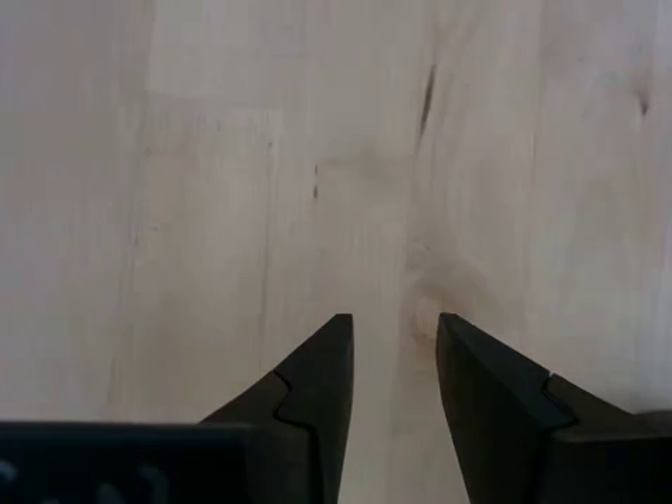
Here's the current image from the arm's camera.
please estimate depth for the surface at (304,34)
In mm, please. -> Around 163mm.
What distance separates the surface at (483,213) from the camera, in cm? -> Around 17cm.
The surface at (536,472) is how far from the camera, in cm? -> Around 6cm.
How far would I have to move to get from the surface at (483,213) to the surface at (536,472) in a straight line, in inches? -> Around 5in.
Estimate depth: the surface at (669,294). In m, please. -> Around 0.18m.
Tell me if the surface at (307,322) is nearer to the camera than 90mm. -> Nope.
